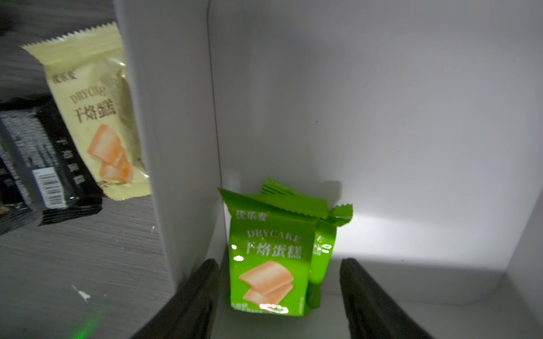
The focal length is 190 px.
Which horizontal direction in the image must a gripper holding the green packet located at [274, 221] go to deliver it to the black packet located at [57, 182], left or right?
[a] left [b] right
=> a
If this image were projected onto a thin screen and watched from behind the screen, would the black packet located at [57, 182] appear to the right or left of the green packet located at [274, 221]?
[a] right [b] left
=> a
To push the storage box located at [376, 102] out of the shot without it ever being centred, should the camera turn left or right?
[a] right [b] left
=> b
